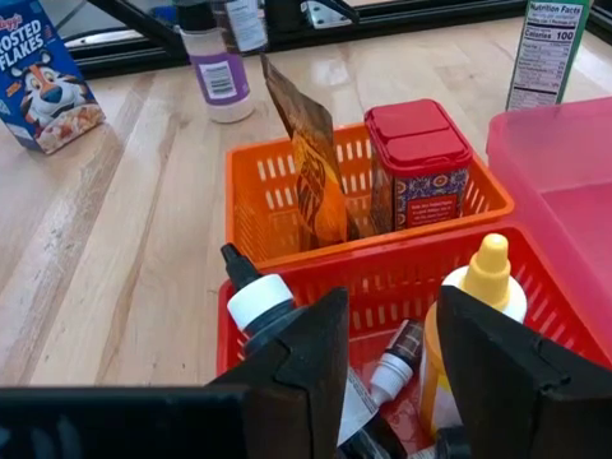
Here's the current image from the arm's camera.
Query: For the brown packet at pixel (305, 152) to have a larger x coordinate than the red-lidded jar at pixel (422, 162), which way must the x-axis increase across the image: left or right?
Options: right | left
Result: left
Query: If a plate must go to the right of both the yellow-capped squeeze bottle at pixel (490, 270) and the brown packet at pixel (305, 152) in the image, which one must it go beside, the yellow-capped squeeze bottle at pixel (490, 270) or the brown packet at pixel (305, 152)?
Options: the yellow-capped squeeze bottle | the brown packet
Result: the yellow-capped squeeze bottle
Query: Would the claim 'the yellow-capped squeeze bottle at pixel (490, 270) sits to the left of the smaller little bottle at pixel (390, 367) from the camera's view' be accurate?
Options: yes | no
Result: no
Query: If the arm on the image's left takes whichever of the two is further left, which does it take, the white-capped bottle at pixel (264, 306) or the red-lidded jar at pixel (422, 162)?
Options: the white-capped bottle | the red-lidded jar
Result: the white-capped bottle
Query: Moving straight at a fixed speed, which of the yellow-capped squeeze bottle at pixel (490, 270) or the smaller little bottle at pixel (390, 367) would take the camera fewer seconds to touch?
Options: the yellow-capped squeeze bottle | the smaller little bottle
Result: the yellow-capped squeeze bottle
